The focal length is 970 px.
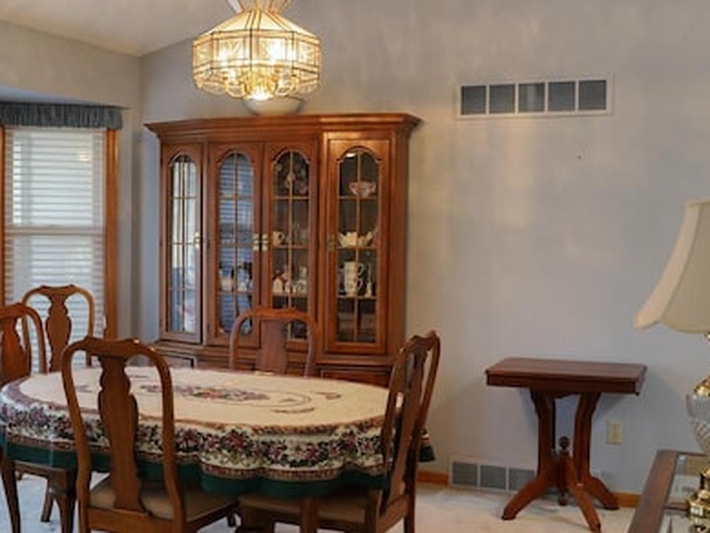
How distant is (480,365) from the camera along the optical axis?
16.7 feet

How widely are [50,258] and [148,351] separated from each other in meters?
2.88

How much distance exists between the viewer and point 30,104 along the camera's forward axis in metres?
5.40

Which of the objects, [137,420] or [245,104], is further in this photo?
[245,104]

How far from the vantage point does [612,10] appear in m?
4.82

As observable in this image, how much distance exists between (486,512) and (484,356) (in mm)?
824

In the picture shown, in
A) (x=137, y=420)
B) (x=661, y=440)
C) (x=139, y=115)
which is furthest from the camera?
(x=139, y=115)

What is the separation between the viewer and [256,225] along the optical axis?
5129 millimetres

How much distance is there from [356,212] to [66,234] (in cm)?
178

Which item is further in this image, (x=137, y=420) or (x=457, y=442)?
(x=457, y=442)

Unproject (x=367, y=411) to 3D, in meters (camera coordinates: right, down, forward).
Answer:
(0.04, 0.50, 3.34)

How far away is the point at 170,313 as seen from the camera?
5404mm

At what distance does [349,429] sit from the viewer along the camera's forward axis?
312 cm

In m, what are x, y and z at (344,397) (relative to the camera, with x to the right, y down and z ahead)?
(-0.04, 0.49, 3.61)

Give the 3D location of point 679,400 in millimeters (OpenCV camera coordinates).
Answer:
(1547, 643, 4758)

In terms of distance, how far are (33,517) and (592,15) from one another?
356 cm

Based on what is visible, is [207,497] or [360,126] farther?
[360,126]

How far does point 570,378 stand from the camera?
4.43 m

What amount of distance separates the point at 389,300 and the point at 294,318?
88 cm

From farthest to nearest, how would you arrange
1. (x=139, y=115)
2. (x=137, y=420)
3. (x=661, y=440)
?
(x=139, y=115) > (x=661, y=440) > (x=137, y=420)

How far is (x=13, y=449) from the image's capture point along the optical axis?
3446 mm

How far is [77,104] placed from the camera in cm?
552

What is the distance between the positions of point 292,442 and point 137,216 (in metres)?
3.06
